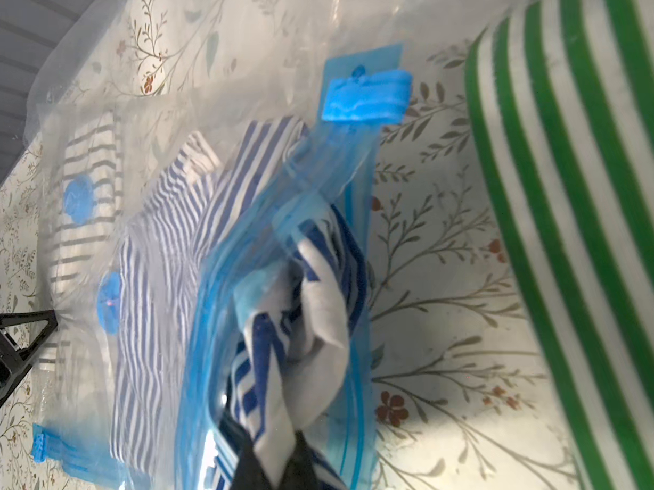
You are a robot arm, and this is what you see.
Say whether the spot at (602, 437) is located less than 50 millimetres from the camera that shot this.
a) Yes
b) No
b
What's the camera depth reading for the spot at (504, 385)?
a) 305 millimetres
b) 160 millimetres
b
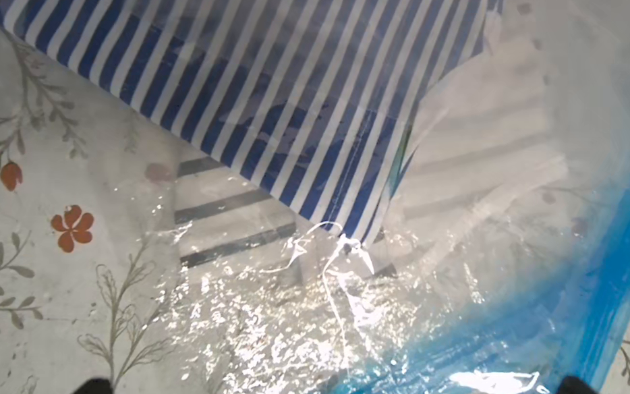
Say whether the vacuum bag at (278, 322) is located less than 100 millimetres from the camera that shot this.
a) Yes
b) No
b
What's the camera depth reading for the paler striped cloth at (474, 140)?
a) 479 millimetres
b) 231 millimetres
b
